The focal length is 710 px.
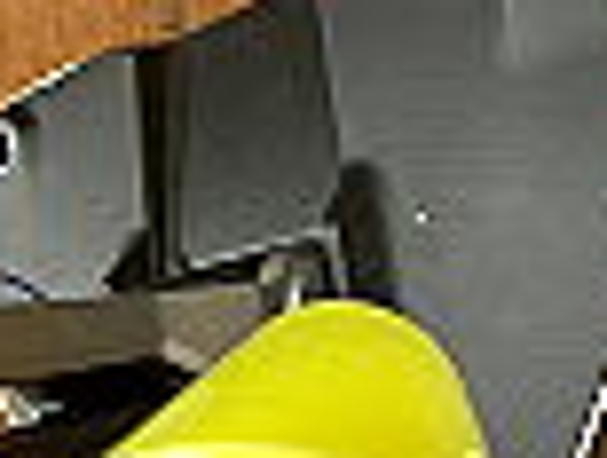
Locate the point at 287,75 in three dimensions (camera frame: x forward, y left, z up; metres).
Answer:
(0.590, 0.011, 0.126)

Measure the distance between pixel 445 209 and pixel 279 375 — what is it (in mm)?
359

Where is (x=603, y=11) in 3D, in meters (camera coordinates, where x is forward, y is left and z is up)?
(0.441, -0.191, 0.138)

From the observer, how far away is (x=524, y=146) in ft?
1.512

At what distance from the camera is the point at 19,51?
44.56 inches

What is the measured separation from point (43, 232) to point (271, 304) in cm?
27.6

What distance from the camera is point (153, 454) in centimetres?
10.6

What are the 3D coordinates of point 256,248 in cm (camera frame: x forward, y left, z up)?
(57.4, 3.6, -1.6)

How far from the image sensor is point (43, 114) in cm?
70.4

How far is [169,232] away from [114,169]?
0.248 feet

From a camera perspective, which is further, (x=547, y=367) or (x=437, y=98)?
(x=437, y=98)

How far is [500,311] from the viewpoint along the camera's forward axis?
1.511 feet

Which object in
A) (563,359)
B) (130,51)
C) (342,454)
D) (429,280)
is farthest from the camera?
(130,51)

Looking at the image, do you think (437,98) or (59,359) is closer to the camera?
(59,359)

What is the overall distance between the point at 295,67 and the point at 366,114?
9.9 cm

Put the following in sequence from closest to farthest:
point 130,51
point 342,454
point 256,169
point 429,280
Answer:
point 342,454 < point 429,280 < point 256,169 < point 130,51

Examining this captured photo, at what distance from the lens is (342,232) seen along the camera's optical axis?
0.522 m

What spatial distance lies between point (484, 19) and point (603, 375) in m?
0.246

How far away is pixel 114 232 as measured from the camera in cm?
63.0

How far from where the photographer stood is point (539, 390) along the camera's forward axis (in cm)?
42.7

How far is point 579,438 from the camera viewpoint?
0.391 m

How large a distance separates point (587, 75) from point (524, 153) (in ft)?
0.207
